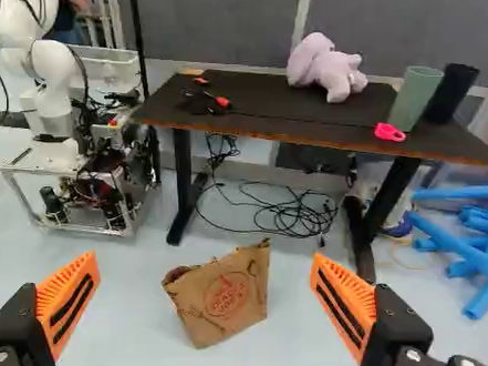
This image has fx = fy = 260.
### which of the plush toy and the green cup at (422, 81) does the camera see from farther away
the plush toy

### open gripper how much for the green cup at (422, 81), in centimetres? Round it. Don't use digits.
eight centimetres

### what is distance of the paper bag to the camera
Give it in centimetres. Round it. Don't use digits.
eighty-nine centimetres

